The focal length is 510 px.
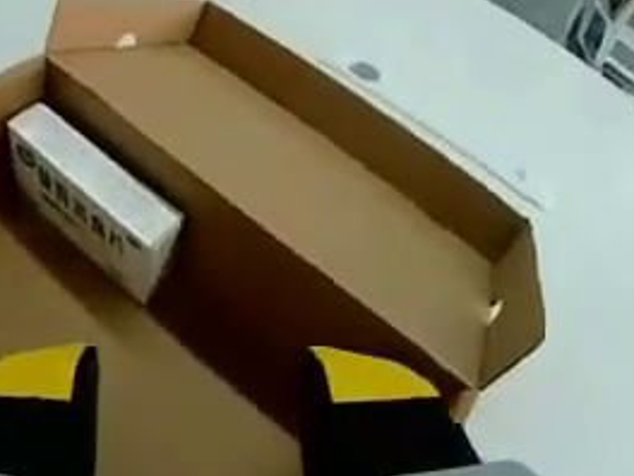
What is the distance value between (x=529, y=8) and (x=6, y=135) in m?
1.253

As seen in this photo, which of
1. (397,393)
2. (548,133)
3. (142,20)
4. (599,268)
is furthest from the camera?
(548,133)

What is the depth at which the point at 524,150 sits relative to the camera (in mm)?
564

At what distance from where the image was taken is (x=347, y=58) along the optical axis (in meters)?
0.555

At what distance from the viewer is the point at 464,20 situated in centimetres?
79.5

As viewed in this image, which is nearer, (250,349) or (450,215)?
(250,349)

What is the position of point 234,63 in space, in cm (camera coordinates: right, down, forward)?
(-6.1, -13.3, 36.8)

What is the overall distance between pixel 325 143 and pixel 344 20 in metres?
0.343

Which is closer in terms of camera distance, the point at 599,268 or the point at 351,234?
the point at 351,234

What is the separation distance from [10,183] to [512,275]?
0.322 meters

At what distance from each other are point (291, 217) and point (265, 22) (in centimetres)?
38.7

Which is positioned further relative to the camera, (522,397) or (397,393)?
(522,397)

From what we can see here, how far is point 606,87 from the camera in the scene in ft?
2.831

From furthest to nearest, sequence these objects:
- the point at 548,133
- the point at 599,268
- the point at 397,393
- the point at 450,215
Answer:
the point at 548,133 → the point at 599,268 → the point at 450,215 → the point at 397,393

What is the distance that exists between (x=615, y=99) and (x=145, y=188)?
0.929m

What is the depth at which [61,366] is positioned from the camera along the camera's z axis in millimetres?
94

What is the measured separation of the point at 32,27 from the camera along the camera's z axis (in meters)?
0.404

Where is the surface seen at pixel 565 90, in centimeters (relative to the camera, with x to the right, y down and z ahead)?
(43.0, -21.4, 75.5)

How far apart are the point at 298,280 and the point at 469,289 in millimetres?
118

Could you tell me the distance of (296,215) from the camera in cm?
25.6

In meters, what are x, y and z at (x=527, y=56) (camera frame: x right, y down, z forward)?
(0.380, -0.284, 0.790)

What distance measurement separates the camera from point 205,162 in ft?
0.816

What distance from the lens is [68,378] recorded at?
0.295 feet
